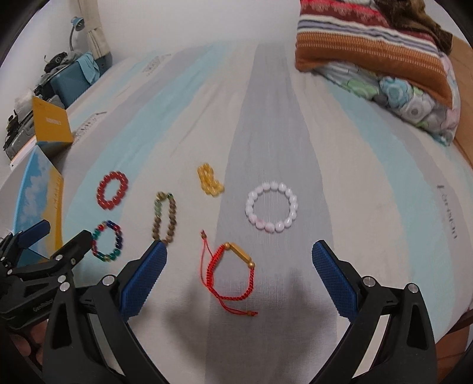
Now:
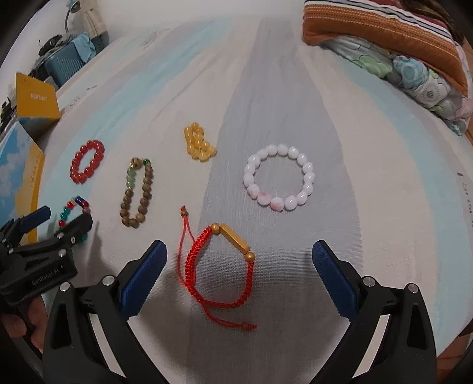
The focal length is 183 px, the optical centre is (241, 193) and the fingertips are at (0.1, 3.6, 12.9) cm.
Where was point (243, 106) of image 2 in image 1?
[243, 146]
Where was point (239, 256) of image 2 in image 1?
[244, 265]
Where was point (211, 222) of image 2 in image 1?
[223, 241]
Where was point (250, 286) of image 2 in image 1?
[252, 284]
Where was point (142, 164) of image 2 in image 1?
[166, 197]
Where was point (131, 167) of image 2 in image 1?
[157, 199]
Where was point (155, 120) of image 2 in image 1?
[171, 158]
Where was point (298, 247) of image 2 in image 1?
[285, 258]
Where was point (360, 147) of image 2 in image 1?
[338, 177]
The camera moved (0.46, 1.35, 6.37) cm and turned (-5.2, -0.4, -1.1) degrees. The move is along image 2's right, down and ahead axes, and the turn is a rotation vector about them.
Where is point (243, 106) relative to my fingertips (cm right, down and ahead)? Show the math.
In image 1: (243, 146)
Lens distortion: too large to triangulate
Depth ≈ 23.1 cm
Right of the camera ≈ 0.3 cm
Down from the camera ≈ -11.9 cm
From the fingertips = (right, down, depth) - fingertips = (0.3, -11.9, 23.1) - (0.1, 3.6, 12.9) = (0.2, -15.5, 10.2) cm
Between the fingers? no
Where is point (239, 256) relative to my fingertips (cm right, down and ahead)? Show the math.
In image 1: (244, 265)
Lens distortion: too large to triangulate
Depth ≈ 13.5 cm
Right of the camera ≈ -0.1 cm
Down from the camera ≈ 4.9 cm
From the fingertips = (right, down, depth) - fingertips = (-0.1, 4.9, 13.5) - (0.1, 3.6, 12.9) = (-0.2, 1.3, 0.6) cm
Between the fingers? maybe
